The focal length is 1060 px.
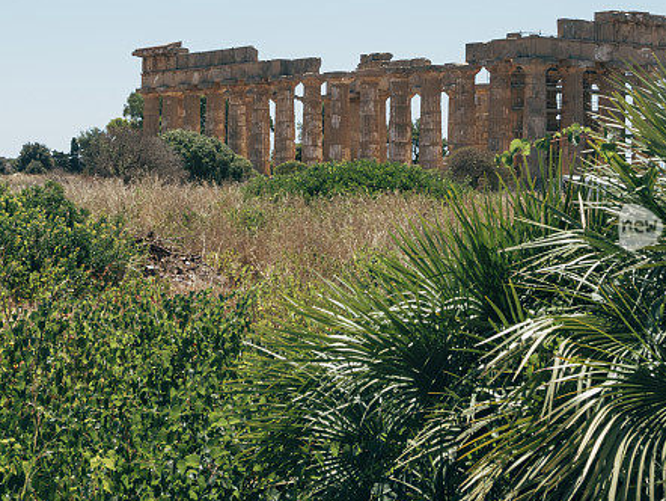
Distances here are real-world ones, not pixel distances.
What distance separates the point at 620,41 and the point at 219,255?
30.5 m

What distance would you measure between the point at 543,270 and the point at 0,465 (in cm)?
229

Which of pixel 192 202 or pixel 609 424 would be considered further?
pixel 192 202

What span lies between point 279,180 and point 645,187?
56.1ft

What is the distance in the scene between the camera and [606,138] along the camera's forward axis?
383 centimetres

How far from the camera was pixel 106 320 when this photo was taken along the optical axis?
7.51 meters

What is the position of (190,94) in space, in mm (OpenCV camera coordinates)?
(-6510, -7136, 48583)

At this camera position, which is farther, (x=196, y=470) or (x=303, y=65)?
(x=303, y=65)

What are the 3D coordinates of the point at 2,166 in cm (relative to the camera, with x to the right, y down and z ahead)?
(-1510, -383, 4873)

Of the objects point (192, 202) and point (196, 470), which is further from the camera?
point (192, 202)

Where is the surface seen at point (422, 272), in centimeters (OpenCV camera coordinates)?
(36, 9, 424)

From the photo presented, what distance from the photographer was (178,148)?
3508 centimetres

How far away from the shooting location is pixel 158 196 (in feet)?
53.3

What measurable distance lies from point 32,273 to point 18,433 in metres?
5.65

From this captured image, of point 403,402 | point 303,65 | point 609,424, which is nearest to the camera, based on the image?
point 609,424

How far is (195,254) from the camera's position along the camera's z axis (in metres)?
13.2

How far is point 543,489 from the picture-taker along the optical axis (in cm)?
354

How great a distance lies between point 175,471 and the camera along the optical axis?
4.38 meters

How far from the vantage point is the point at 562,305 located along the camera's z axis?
3.72 meters

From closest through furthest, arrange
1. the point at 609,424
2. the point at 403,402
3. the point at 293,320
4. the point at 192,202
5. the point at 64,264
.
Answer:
1. the point at 609,424
2. the point at 403,402
3. the point at 293,320
4. the point at 64,264
5. the point at 192,202

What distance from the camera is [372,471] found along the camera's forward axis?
4.07 m

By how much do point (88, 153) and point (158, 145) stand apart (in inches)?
249

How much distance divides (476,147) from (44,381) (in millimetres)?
35239
